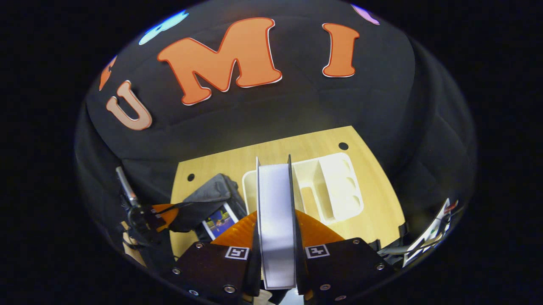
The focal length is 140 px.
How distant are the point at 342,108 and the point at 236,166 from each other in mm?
618

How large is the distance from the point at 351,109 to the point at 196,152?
871mm

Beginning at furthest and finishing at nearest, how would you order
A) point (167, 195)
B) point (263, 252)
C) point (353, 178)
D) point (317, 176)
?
point (167, 195) > point (317, 176) > point (353, 178) > point (263, 252)

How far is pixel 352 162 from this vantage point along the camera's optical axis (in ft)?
1.815

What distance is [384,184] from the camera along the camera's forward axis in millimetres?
442

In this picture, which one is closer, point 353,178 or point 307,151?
point 353,178

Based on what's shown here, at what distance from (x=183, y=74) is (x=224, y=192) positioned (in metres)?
0.522

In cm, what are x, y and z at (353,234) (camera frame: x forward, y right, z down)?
(35.3, 29.7, 32.6)

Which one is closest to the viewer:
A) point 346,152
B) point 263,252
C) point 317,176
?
point 263,252

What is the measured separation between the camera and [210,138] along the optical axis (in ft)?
2.033

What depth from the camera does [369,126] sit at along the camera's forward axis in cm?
69.4

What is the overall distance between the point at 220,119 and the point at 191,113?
0.423 feet

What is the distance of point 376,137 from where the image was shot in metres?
0.743

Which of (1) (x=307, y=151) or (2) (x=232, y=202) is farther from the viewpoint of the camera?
(1) (x=307, y=151)

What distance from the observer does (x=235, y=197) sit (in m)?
0.523

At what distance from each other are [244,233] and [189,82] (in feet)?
1.535

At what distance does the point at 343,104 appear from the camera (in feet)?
1.694

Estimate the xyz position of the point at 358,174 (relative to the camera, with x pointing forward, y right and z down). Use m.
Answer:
(0.508, 0.377, 0.091)

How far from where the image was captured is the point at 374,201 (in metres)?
0.411

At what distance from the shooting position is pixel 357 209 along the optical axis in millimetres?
313

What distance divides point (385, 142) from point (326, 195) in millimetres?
788

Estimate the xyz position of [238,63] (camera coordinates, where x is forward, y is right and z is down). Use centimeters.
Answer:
(29.5, -9.9, -30.2)

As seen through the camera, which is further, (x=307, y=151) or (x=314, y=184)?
(x=307, y=151)
